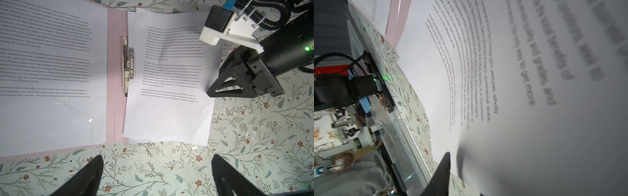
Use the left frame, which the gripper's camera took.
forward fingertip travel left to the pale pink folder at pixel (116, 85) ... 19.7 cm
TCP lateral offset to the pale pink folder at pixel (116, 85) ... 9.7 cm to the left
